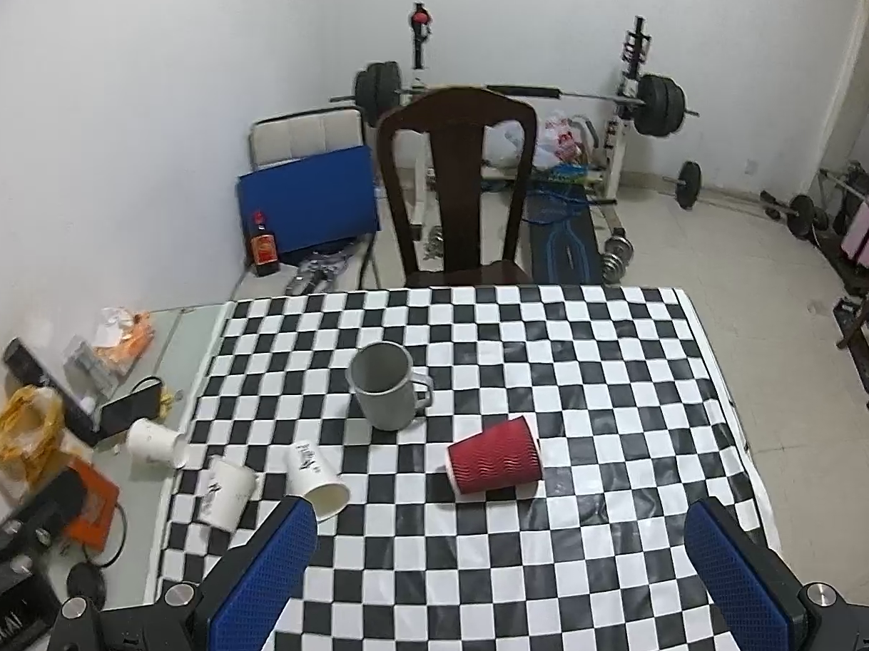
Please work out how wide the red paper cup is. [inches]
3.0 inches
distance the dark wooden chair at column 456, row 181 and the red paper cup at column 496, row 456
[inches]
33.8 inches
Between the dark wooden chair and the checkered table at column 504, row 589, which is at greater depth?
the dark wooden chair
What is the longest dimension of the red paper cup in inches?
4.2 inches
